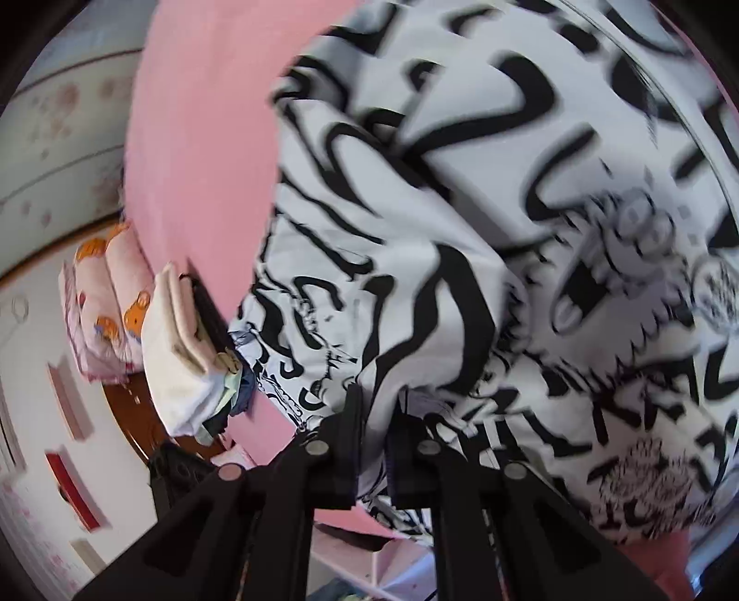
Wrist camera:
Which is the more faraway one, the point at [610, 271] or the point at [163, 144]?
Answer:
Depth comparison of the point at [610, 271] and the point at [163, 144]: the farther is the point at [163, 144].
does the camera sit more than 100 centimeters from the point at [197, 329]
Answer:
No.
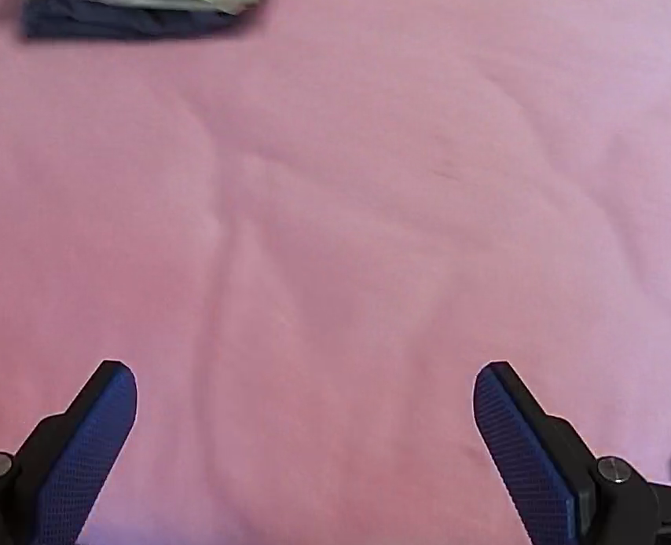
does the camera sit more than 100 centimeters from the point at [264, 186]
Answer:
No.
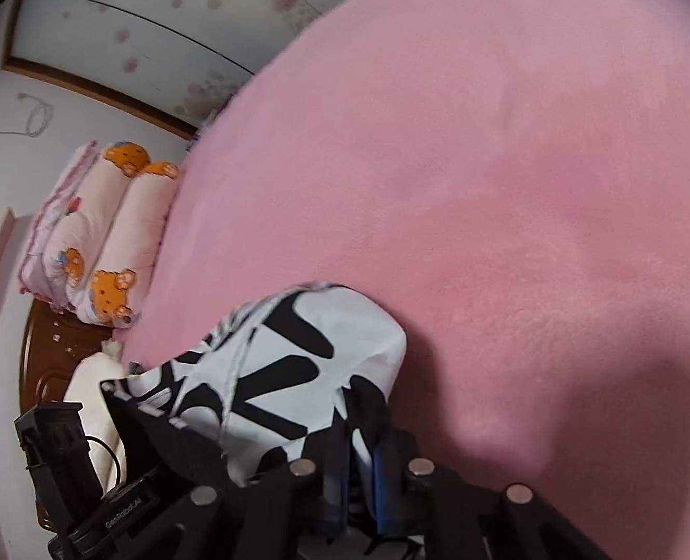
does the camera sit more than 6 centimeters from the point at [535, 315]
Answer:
Yes.
